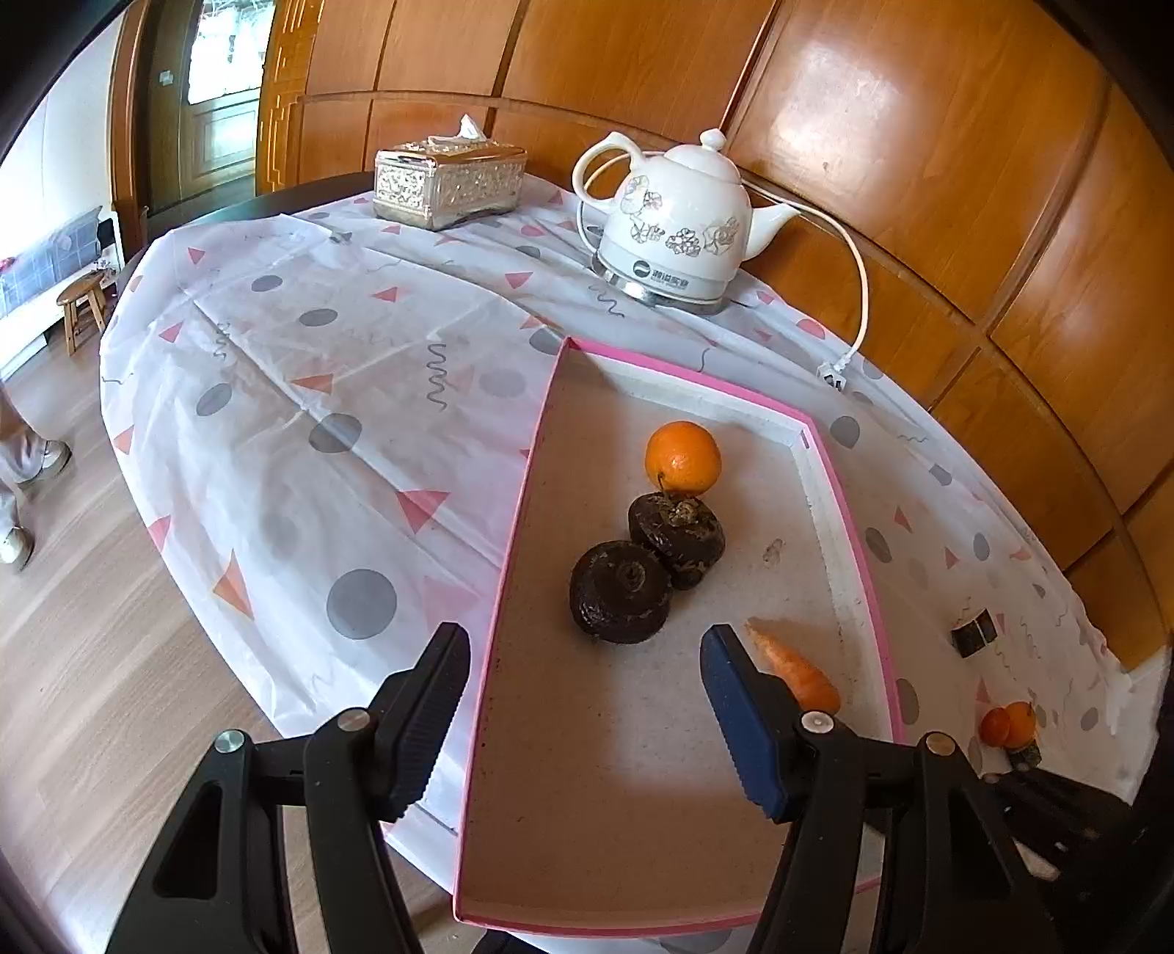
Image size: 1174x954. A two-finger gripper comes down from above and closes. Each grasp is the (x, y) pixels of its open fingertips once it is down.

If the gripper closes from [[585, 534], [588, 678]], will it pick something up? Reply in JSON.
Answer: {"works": true}

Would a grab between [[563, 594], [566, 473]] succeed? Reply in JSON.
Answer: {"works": false, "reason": "finger_hits_object"}

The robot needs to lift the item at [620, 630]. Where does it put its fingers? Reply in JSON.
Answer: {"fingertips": [[550, 561], [676, 645]]}

